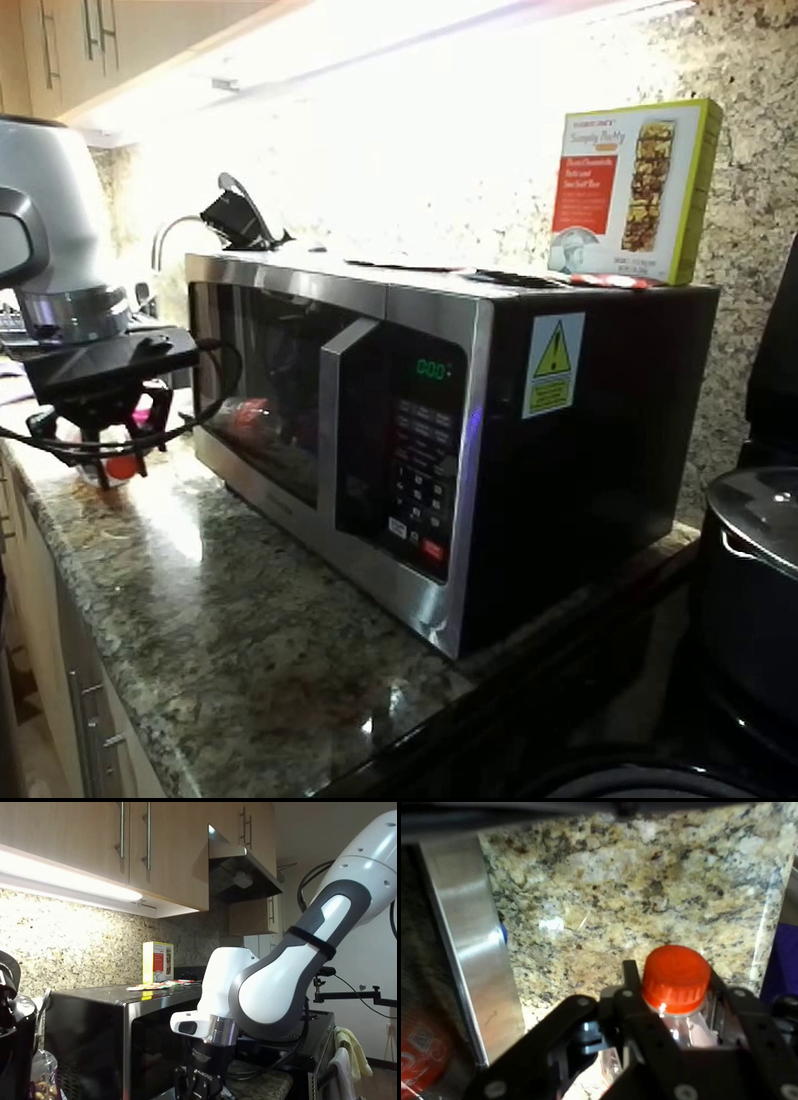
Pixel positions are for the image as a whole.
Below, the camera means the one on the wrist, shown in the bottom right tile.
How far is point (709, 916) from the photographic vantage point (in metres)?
0.197

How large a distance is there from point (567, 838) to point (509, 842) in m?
0.039

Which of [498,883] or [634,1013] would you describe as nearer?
[634,1013]

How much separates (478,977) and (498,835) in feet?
0.301

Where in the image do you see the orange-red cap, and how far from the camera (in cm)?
(676, 975), 13.6 cm

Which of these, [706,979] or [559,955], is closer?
[706,979]

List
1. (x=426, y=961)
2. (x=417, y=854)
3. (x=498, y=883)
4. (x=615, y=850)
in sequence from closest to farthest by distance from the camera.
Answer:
(x=417, y=854)
(x=615, y=850)
(x=498, y=883)
(x=426, y=961)

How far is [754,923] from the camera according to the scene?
19.3 cm

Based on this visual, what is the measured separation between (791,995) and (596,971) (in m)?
0.142

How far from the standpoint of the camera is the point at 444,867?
14.5 centimetres

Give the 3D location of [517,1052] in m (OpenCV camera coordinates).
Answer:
(-0.025, 0.031, 0.092)

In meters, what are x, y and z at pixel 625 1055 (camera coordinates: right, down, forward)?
(0.009, 0.037, 0.108)

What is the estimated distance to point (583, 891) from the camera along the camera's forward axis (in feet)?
0.675

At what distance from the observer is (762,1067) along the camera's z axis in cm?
7.6

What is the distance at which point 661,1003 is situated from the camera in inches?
5.29

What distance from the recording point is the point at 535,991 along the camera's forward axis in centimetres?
26.1

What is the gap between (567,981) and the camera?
249 mm

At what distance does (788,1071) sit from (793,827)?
0.477ft
